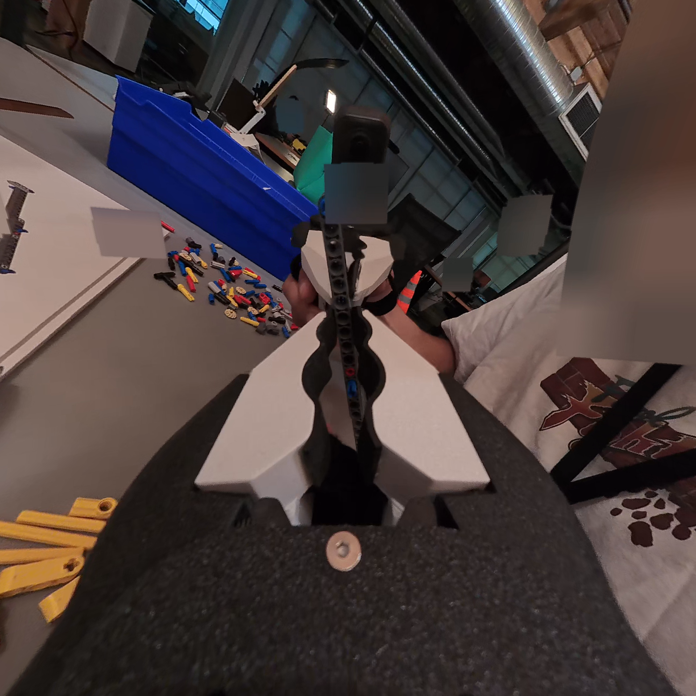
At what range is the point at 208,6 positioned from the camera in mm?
4538

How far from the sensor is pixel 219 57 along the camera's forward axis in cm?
487.2

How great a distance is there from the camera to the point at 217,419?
0.08m

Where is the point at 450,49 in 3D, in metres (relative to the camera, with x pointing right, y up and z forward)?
(1.335, 3.906, 3.821)

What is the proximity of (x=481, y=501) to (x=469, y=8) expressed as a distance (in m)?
4.25

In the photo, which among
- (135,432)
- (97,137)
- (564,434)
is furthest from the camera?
(97,137)

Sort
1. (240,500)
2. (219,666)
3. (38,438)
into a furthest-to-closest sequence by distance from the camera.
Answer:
(38,438) > (240,500) > (219,666)

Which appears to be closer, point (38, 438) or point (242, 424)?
point (242, 424)

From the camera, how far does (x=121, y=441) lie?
0.553 ft

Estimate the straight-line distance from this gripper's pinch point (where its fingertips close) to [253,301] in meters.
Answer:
0.25

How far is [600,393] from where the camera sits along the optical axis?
26.5 cm

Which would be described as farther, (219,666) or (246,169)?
(246,169)

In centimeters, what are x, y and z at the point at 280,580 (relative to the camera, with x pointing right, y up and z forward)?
(-1.1, -3.7, 4.6)

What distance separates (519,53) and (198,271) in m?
4.02

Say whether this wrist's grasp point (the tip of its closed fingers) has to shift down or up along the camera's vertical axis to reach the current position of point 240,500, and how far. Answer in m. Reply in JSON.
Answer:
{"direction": "down", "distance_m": 0.046}

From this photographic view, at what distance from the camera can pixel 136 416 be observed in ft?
0.60

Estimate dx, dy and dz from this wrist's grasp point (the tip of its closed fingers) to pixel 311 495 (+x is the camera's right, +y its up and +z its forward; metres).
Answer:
(-0.025, -0.115, 0.047)

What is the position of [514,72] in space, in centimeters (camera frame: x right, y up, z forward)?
(167.7, 277.5, 293.9)

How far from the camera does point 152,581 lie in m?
0.05

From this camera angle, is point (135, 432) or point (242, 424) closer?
point (242, 424)

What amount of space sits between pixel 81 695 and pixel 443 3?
5411 millimetres

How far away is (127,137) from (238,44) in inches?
268.44

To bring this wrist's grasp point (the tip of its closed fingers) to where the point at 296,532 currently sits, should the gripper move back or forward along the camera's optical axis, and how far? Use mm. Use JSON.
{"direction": "back", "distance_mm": 101}

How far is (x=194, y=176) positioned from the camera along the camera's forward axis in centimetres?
38.7

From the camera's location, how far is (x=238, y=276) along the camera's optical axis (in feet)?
1.27

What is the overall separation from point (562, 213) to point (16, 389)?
6.19m

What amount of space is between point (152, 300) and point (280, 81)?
4.480 feet
